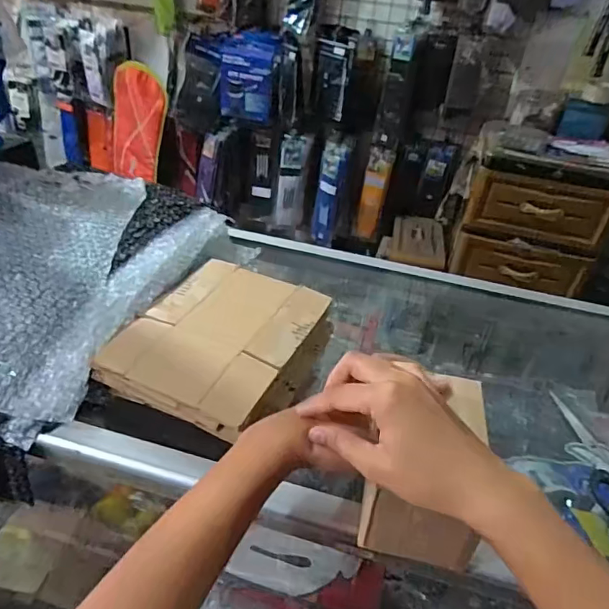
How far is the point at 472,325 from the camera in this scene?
230.6cm

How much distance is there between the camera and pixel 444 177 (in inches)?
77.92

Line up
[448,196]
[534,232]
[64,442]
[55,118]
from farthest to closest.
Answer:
1. [55,118]
2. [448,196]
3. [534,232]
4. [64,442]

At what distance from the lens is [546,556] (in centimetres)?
25.7

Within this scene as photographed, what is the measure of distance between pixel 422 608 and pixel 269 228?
6.189ft

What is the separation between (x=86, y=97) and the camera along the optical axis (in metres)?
2.02

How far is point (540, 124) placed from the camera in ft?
5.47

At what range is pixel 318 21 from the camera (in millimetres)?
1857

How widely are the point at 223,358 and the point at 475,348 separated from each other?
2040 mm

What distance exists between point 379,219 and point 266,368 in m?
1.64

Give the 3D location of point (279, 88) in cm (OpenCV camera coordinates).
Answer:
(-9.2, -79.6, 189.7)

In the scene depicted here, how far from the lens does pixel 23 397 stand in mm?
447

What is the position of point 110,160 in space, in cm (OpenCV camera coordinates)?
(-80.6, -59.8, 211.7)

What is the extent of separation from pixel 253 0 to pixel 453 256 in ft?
3.75

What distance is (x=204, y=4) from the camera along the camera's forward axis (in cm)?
191.1

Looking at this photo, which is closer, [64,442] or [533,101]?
[64,442]

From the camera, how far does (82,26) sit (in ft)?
6.25

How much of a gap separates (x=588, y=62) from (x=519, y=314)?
3.252 feet

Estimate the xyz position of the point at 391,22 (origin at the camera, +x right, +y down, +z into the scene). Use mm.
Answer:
(307, -990, 1822)

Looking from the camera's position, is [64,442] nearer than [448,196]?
Yes

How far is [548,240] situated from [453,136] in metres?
0.54

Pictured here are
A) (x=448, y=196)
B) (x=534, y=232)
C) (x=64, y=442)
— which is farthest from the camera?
(x=448, y=196)

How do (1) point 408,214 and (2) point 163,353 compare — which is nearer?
(2) point 163,353
